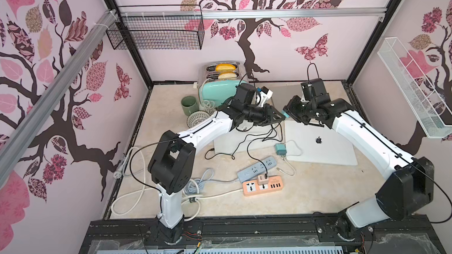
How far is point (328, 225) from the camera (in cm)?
76.4
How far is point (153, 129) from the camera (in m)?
1.036
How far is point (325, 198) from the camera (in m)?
0.831
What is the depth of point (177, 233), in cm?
66.0
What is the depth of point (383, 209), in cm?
48.0
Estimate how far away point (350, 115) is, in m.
0.554
